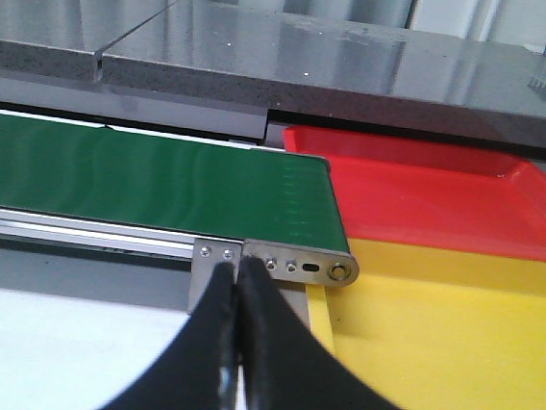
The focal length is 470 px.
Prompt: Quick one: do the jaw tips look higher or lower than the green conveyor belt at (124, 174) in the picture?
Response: Lower

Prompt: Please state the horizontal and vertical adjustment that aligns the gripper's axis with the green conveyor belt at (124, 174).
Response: Left by 9.5 cm, down by 6.9 cm

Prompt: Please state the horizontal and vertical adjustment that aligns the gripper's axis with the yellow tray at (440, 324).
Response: Right by 15.4 cm, down by 17.2 cm

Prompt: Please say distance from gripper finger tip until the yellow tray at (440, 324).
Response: 31.0 cm

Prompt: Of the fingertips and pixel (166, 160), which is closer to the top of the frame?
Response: Pixel (166, 160)

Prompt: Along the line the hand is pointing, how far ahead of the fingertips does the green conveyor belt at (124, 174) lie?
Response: 25.9 cm

